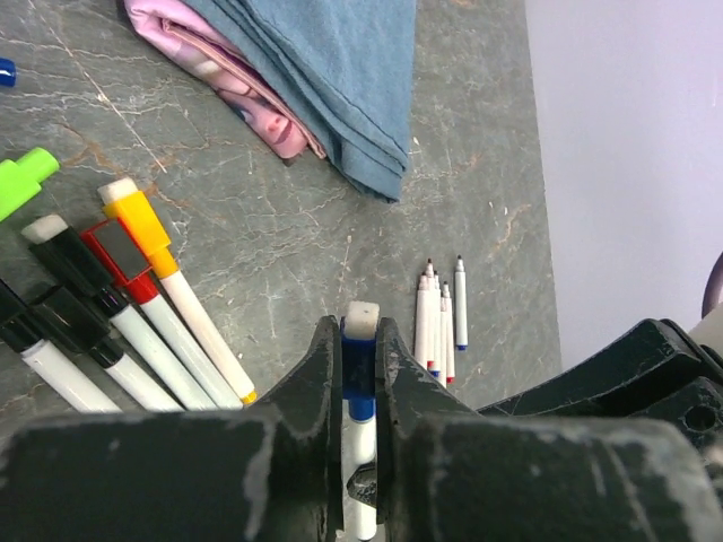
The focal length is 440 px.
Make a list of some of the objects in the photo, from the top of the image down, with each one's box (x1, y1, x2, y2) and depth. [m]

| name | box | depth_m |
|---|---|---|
| blue cloth | [183, 0, 416, 201] | 0.232 |
| pink cloth | [124, 0, 325, 159] | 0.185 |
| green marker | [0, 148, 60, 221] | 0.140 |
| thin white pen | [455, 255, 468, 351] | 0.397 |
| thin white pen | [423, 259, 435, 370] | 0.348 |
| thin white pen | [428, 271, 441, 378] | 0.350 |
| thin white pen | [415, 274, 429, 369] | 0.343 |

